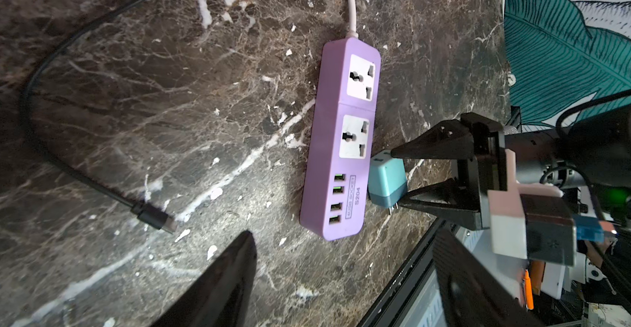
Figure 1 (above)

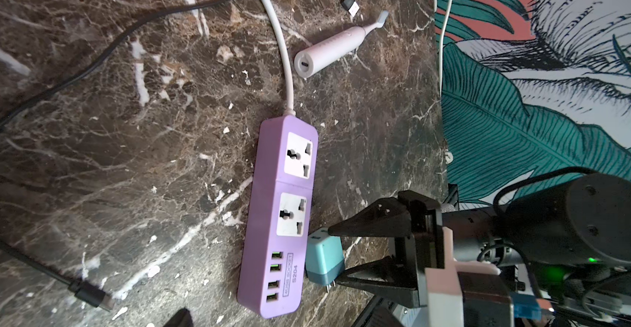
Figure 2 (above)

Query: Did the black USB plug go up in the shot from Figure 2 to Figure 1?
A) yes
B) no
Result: A
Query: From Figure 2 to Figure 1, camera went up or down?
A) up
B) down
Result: B
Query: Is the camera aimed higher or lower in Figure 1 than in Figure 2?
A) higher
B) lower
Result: B
